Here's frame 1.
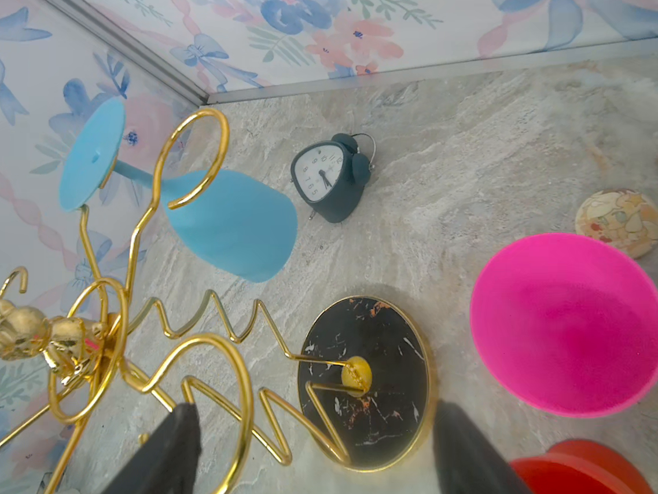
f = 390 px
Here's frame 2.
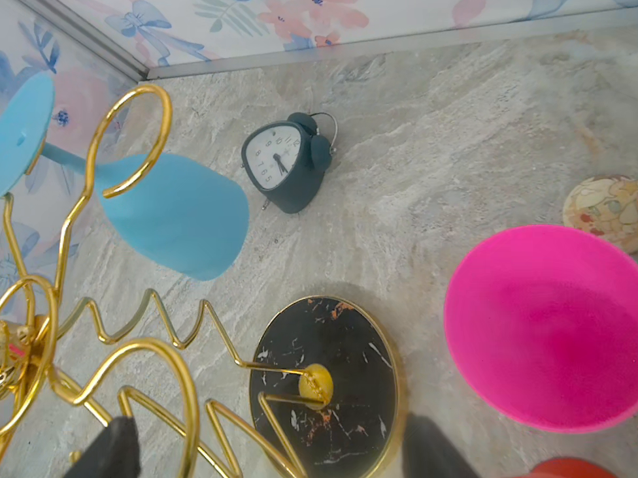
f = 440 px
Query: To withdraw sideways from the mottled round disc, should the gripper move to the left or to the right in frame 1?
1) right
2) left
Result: 2) left
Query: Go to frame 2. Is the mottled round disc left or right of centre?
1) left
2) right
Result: 2) right
